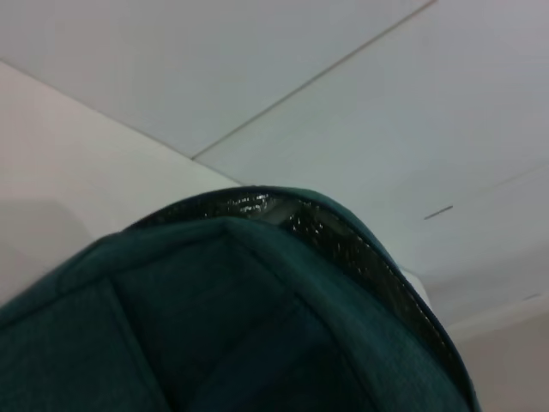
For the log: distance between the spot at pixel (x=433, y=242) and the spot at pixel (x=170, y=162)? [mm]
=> 509
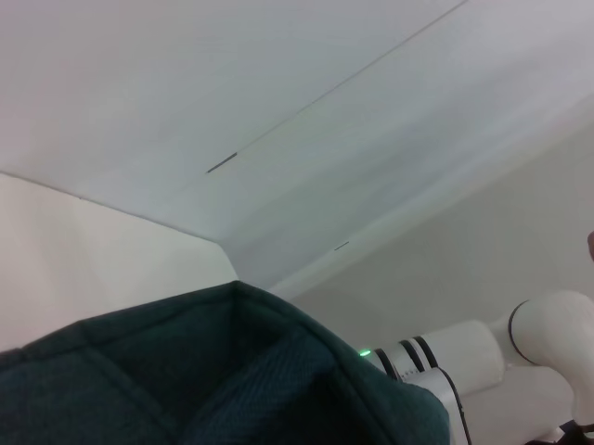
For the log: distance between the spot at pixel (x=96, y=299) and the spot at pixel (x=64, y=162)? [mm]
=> 129
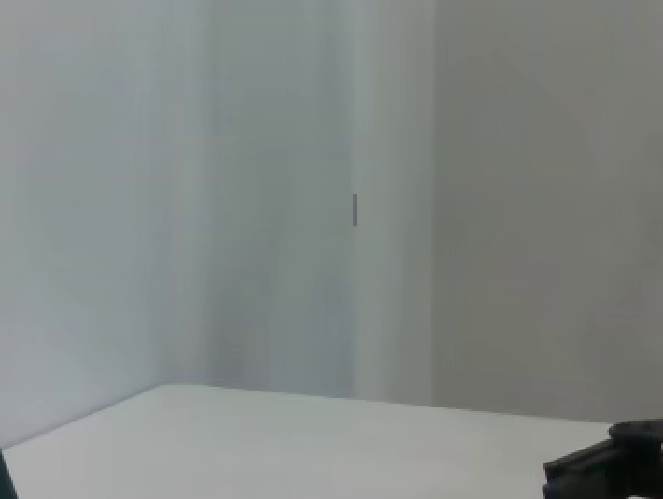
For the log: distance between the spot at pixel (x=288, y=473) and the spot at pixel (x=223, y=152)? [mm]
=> 386
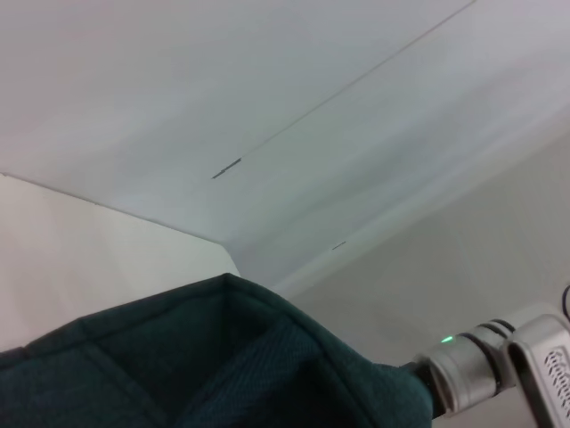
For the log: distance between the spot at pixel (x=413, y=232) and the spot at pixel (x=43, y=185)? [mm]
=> 1143
